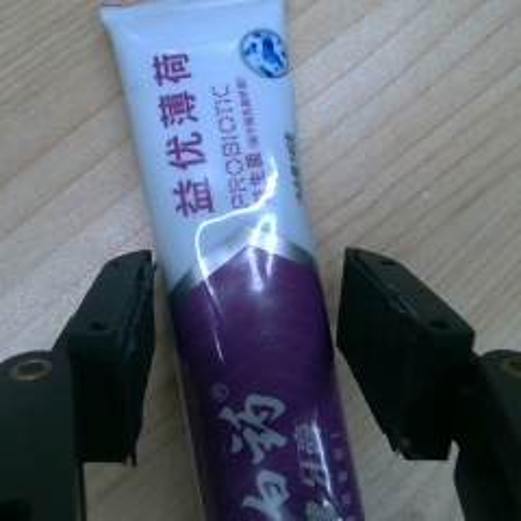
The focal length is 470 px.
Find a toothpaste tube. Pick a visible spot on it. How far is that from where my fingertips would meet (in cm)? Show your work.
Where the fingertips would meet: at (242, 287), depth ≈ 11.2 cm
Toothpaste tube: at (200, 48), depth ≈ 10.6 cm
Ahead = object depth − fingertip depth = 10.6 − 11.2 = -0.6 cm
Right of the fingertips ≈ -1.0 cm
Down from the fingertips ≈ -5.4 cm
Distance = √(ahead² + right² + down²) = √((-0.6)² + (-1.0)² + (-5.4)²) = 5.5 cm
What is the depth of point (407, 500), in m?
0.11
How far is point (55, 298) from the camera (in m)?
0.11
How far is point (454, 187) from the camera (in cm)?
11.7
